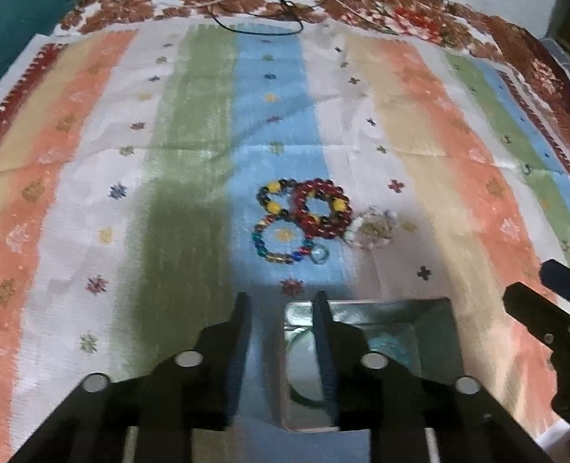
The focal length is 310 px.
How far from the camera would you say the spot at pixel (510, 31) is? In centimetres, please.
Approximately 71.4 centimetres.
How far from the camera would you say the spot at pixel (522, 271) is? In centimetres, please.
Approximately 32.7 centimetres.
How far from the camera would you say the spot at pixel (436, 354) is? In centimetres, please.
Approximately 23.0 centimetres.
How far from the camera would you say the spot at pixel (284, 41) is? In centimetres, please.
Approximately 52.6 centimetres.
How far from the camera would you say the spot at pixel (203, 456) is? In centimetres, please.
Approximately 19.3 centimetres.
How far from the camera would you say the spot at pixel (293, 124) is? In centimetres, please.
Approximately 39.8 centimetres.
